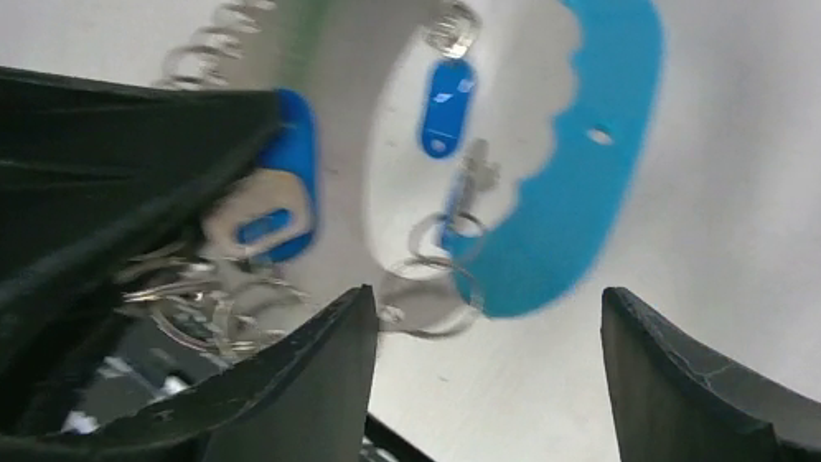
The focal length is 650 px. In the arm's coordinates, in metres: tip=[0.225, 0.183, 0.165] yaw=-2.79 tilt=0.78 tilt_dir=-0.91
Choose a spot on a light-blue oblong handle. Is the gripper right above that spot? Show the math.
Light-blue oblong handle: at (549, 241)
Where the gripper would land: (496, 292)
Gap right in the image ~ 0.011 m
Gap up in the image ~ 0.011 m
Image right, in the arm's axes = (cos(yaw), sin(yaw)) = (cos(-2.79), sin(-2.79)) = (-0.939, -0.344)
Image up, in the arm's axes = (-sin(yaw), cos(yaw)) = (0.344, -0.939)
Move = gap right * image right + gap up * image up = 0.011 * (-0.939, -0.344) + 0.011 * (0.344, -0.939) = (-0.007, -0.014) m
New position = tip + move = (0.225, 0.183) + (-0.007, -0.014) = (0.218, 0.169) m
Length of the move = sqrt((-0.007)**2 + (-0.014)**2) = 0.016 m
Lined up (within 0.02 m)? 0.016 < 0.02, so yes
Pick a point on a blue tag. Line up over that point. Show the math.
Blue tag: at (454, 80)
Where the gripper would land: (496, 292)
Gap right in the image ~ -0.063 m
Gap up in the image ~ 0.061 m
Image right, in the arm's axes = (cos(yaw), sin(yaw)) = (cos(-2.79), sin(-2.79)) = (-0.939, -0.344)
Image up, in the arm's axes = (-sin(yaw), cos(yaw)) = (0.344, -0.939)
Move = gap right * image right + gap up * image up = -0.063 * (-0.939, -0.344) + 0.061 * (0.344, -0.939) = (0.080, -0.036) m
New position = tip + move = (0.225, 0.183) + (0.080, -0.036) = (0.305, 0.147) m
Length of the move = sqrt(0.080**2 + (-0.036)**2) = 0.088 m
Lined up before moving (within 0.02 m)? 0.088 >= 0.02, so no
